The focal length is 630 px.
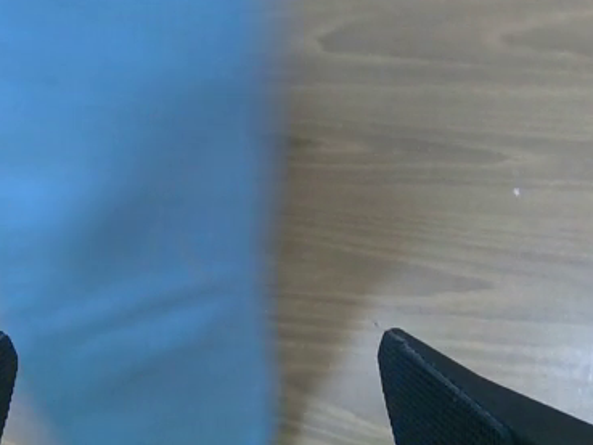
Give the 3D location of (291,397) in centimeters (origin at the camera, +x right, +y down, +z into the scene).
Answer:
(-0.3, 10.0, 35.8)

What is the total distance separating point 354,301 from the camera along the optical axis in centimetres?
36.4

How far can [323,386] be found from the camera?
1.165ft

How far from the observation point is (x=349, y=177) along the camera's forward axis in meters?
0.386

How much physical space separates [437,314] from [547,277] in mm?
58

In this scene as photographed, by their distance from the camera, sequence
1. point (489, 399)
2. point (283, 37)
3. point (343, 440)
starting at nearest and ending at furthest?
point (489, 399) < point (343, 440) < point (283, 37)

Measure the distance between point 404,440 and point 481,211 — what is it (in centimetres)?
24.3

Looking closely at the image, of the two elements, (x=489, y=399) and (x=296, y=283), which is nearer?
(x=489, y=399)

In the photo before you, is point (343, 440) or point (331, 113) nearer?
point (343, 440)

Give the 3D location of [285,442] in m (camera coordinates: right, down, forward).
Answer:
(-0.006, 0.125, 0.352)

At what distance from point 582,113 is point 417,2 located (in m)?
0.119

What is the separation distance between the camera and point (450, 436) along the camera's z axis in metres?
0.109

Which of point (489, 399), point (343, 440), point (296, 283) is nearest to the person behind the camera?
point (489, 399)

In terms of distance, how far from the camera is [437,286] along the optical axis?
13.97 inches

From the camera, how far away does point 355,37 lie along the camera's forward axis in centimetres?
41.1

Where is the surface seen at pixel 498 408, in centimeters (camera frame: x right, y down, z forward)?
(3.1, 2.9, 9.9)

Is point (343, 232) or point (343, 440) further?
point (343, 232)

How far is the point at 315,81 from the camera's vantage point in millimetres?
410

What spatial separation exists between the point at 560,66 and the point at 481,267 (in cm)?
12.1

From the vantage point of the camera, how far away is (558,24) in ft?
1.244

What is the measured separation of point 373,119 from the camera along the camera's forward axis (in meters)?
0.392

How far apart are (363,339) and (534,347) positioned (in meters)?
0.086

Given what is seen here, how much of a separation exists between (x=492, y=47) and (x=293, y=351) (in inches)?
8.26
